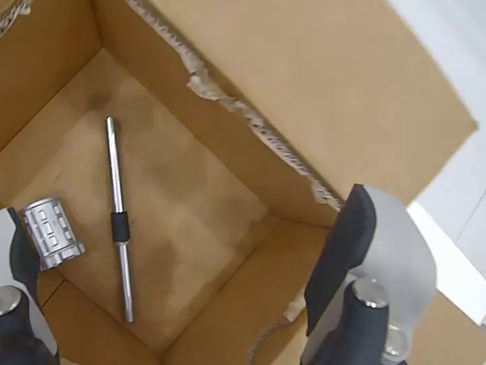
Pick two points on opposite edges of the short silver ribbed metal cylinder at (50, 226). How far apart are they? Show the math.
True size ≈ 6.3 cm
Opposite edges: (41, 200), (63, 261)
Apparent size = sqrt((63 - 41)^2 + (261 - 200)^2) = 65 px
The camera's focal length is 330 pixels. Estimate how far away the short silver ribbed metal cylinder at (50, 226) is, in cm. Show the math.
Depth = focal length * true size / apparent size = 330 * 6.3 / 65 = 32.0 cm
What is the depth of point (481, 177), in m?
1.210
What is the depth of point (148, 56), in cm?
28.6
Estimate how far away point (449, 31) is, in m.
1.164
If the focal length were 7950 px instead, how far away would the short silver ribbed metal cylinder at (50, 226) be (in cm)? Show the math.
Depth = focal length * true size / apparent size = 7950 * 6.3 / 65 = 770.5 cm
